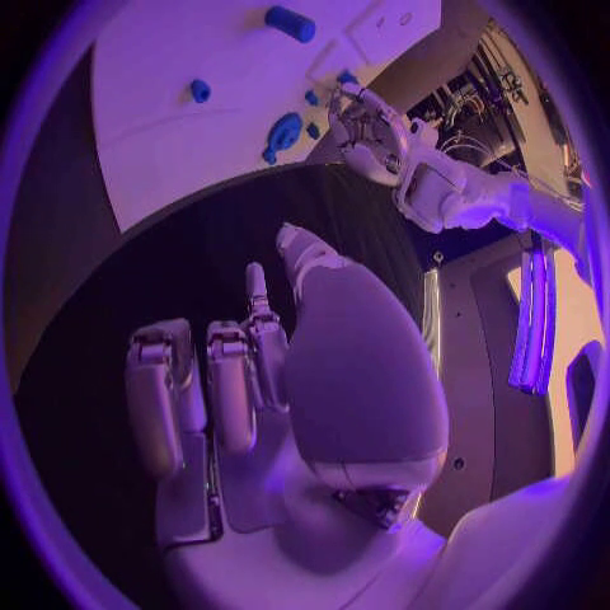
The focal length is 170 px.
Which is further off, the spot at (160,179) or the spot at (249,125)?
spot at (249,125)
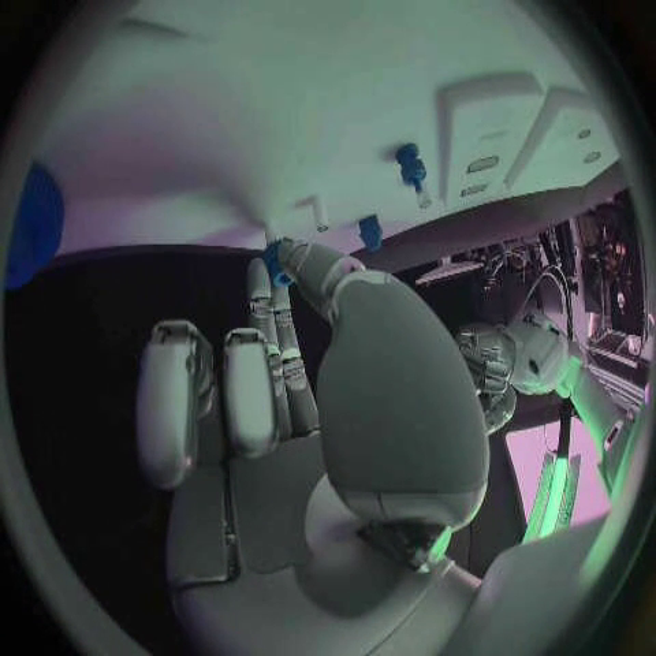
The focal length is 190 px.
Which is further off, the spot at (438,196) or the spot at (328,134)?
spot at (438,196)
